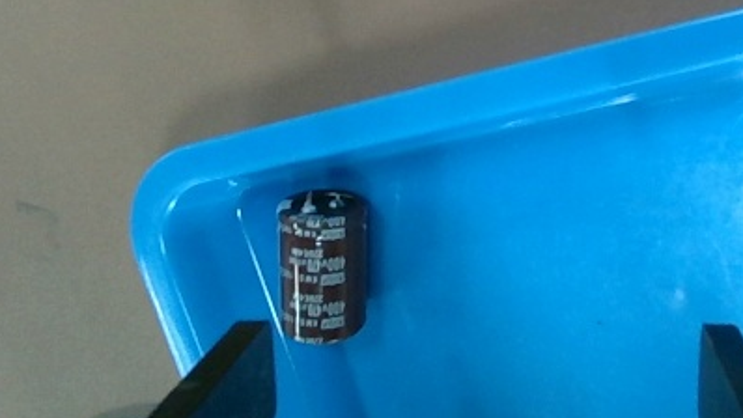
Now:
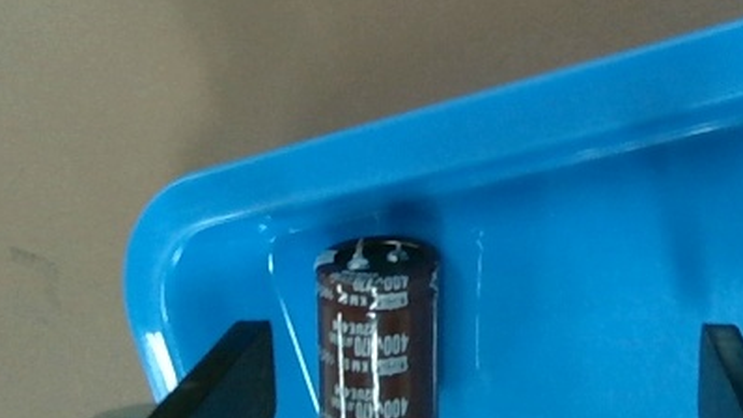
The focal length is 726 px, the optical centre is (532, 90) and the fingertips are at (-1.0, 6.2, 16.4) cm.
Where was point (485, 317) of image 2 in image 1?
[400, 246]
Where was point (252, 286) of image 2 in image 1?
[227, 227]
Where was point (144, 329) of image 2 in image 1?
[146, 262]
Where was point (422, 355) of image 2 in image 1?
[355, 272]
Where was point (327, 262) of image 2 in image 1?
[286, 207]
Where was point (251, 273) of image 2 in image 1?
[225, 217]
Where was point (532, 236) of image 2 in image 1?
[435, 189]
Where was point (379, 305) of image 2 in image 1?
[324, 237]
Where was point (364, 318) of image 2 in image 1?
[314, 246]
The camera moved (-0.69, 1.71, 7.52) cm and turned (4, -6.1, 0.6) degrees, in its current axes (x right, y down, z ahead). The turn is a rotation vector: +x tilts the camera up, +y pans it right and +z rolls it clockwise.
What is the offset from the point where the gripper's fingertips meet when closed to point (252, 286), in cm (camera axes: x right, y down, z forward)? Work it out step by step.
Same point in image 1: (227, 227)
Lens distortion: small
With the camera's turn undone = (227, 227) rotated by (-4, 6.1, -0.6) degrees = (312, 277)
Parallax in x = 312 - 252 = 60 px
Pixels from centre = 312 - 532 = -220 px
Depth = (focal length * move right - pixels from centre * move ahead) / parallax = (726 * (-0.69) - (-220) * 7.52) / 60 = (-500.94 - (-1654.4)) / 60 = 1153.46 / 60 = 19.2 cm
Right of the camera = (x - centre x) * depth / focal length = (252 - 532) * 19.2 / 726 = -7.4 cm
Down from the camera = (y - centre y) * depth / focal length = (286 - 90) * 19.2 / 726 = 5.2 cm
Offset = (right, down, depth) - fingertips = (-7.4, 5.2, 19.2) - (-1.0, 6.2, 16.4) = (-6.4, -1.0, 2.8) cm
Would the fingertips close on that exact spot? no
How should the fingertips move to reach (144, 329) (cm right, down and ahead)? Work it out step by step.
Same point in image 1: (146, 262)
Lens distortion: small
With the camera's turn undone = (146, 262) rotated by (-4, 6.1, -0.6) degrees = (236, 310)
Parallax in x = 236 - 144 = 92 px
Pixels from centre = 236 - 532 = -296 px
Depth = (focal length * move right - pixels from centre * move ahead) / parallax = (726 * (-0.69) - (-296) * 7.52) / 92 = (-500.94 - (-2225.92)) / 92 = 1724.98 / 92 = 18.7 cm
Right of the camera ≈ -10.1 cm
Down from the camera ≈ 6.3 cm
Offset = (right, down, depth) - fingertips = (-10.1, 6.3, 18.7) - (-1.0, 6.2, 16.4) = (-9.1, 0.1, 2.3) cm
Would the fingertips close on that exact spot? no
